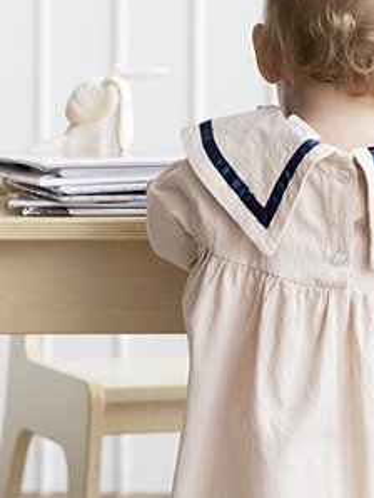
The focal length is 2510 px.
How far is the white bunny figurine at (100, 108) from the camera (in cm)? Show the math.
Edge pixels: (33, 151), (167, 71)
Real size ≈ 14.3 cm
Size in the image = √((167 − 33)² + (151 − 71)²) = 156 px
Depth = focal length × real size / size in the image = 2510 × 14.3 / 156 = 230.1 cm
